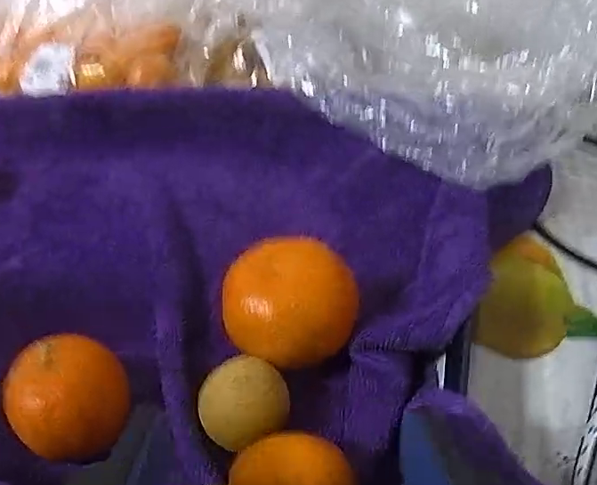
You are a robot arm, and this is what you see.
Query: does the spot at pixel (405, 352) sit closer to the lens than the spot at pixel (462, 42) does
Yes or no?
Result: Yes.
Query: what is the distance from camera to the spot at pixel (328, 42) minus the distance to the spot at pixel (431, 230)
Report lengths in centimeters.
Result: It's 6.7 cm deeper.
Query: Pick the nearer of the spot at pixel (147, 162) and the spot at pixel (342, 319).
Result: That's the spot at pixel (342, 319).
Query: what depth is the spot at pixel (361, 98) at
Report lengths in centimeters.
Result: About 23.4 cm from the camera.
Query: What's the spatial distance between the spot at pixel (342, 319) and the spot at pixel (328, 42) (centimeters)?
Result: Looks like 15.3 cm.
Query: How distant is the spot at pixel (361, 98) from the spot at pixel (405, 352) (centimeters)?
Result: 12.1 cm or so.
